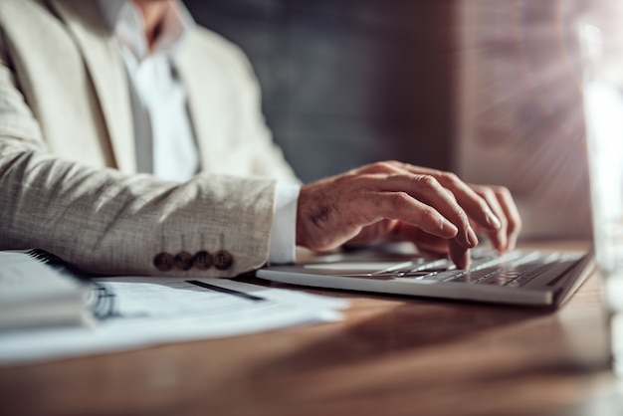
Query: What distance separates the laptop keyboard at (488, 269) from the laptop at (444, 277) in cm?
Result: 7.2cm.
